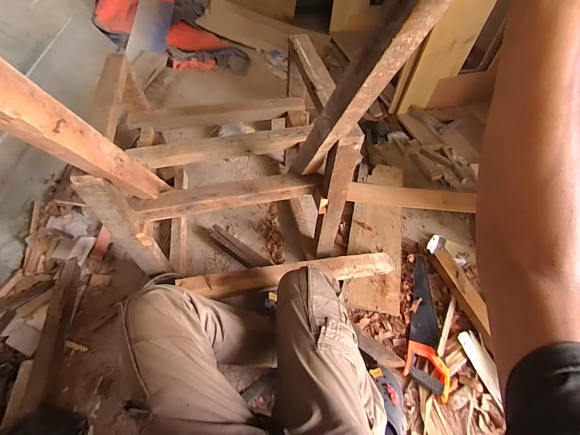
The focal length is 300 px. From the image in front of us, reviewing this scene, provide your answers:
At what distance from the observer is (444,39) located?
4.365ft

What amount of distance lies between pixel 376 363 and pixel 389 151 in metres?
0.99

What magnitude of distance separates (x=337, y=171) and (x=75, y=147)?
499mm

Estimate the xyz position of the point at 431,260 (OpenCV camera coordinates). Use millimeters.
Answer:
(503, 152, 1064)

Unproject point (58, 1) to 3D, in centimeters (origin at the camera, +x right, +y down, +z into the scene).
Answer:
(-118.0, -110.2, 152.7)

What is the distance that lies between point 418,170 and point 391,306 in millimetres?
697

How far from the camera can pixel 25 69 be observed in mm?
1297

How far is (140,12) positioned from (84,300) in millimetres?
1832

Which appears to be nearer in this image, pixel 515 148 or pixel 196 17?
pixel 515 148

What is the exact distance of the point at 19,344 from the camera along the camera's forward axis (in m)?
0.87

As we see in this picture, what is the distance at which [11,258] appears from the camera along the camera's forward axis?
3.233ft

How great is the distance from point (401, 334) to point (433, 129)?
3.315 ft

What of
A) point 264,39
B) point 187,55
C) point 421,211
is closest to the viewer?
point 421,211

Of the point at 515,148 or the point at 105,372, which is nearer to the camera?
the point at 515,148

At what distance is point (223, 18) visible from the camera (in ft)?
6.83

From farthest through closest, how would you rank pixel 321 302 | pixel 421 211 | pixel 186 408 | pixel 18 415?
pixel 421 211 → pixel 18 415 → pixel 321 302 → pixel 186 408

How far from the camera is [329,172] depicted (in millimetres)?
718

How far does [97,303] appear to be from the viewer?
929mm

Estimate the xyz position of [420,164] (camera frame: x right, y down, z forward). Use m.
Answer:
(0.591, -0.242, 1.358)

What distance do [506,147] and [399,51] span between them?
0.20 meters

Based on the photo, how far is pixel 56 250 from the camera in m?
1.03

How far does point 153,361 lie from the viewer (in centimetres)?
51.7

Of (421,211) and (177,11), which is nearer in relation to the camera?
(421,211)
